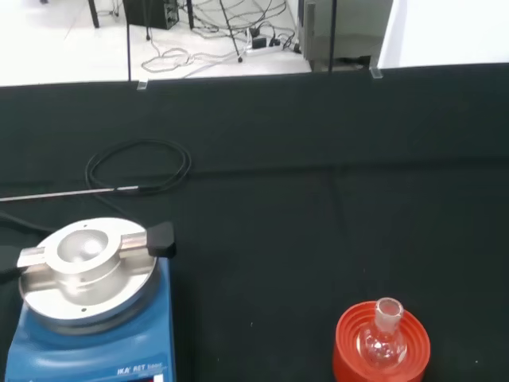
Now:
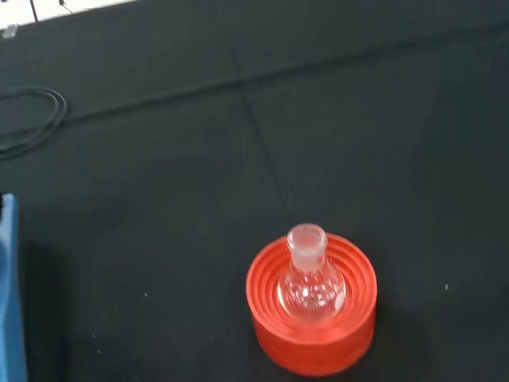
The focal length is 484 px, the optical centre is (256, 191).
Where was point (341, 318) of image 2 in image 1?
[400, 369]
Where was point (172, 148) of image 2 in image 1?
[272, 212]
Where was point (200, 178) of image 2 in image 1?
[294, 241]
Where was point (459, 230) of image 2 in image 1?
[491, 321]
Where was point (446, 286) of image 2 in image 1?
[476, 361]
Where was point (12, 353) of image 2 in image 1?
[170, 346]
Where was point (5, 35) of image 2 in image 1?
[138, 87]
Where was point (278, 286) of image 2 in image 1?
[358, 337]
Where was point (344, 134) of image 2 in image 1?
[410, 227]
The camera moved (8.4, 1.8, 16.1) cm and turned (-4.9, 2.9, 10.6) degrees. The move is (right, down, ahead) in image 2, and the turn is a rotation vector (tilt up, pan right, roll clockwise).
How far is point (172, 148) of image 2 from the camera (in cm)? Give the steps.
Match in image 1: (272, 212)
Lens distortion: small
Corrected for the turn = (272, 212) rotated by (4.9, -2.9, -10.6) degrees = (247, 170)
Parallax in x = 247 - 172 = 75 px
Pixels from centre = 247 - 256 = -9 px
Depth = (focal length · move right - pixels from centre · move ahead) / parallax = (484 · 8.4 - (-9) · 16.1) / 75 = (4065.6 - (-144.9)) / 75 = 4210.5 / 75 = 56.1 cm
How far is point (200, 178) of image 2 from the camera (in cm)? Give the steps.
Match in image 1: (294, 241)
Lens distortion: small
Corrected for the turn = (294, 241) rotated by (4.9, -2.9, -10.6) degrees = (274, 194)
Parallax in x = 274 - 200 = 74 px
Pixels from centre = 274 - 256 = 18 px
Depth = (focal length · move right - pixels from centre · move ahead) / parallax = (484 · 8.4 - 18 · 16.1) / 74 = (4065.6 - 289.8) / 74 = 3775.8 / 74 = 51.0 cm
